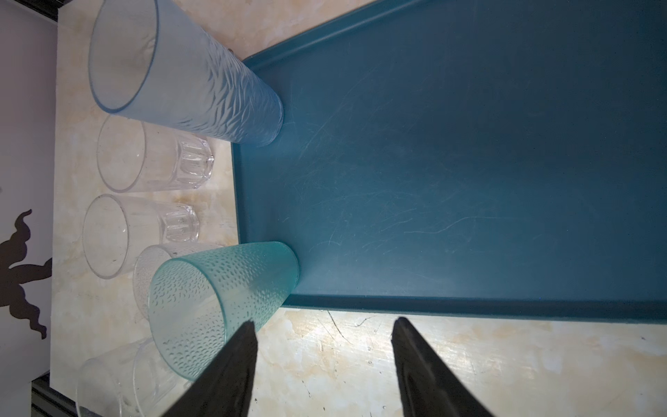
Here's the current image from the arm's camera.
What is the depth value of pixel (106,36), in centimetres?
Approximately 17.3 centimetres
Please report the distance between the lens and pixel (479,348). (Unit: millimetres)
Approximately 199 millimetres
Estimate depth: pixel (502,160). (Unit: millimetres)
Approximately 193 millimetres
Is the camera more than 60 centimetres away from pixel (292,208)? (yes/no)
No
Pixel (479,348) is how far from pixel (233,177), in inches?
Approximately 11.6 inches
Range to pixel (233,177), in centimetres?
Approximately 28.3 centimetres
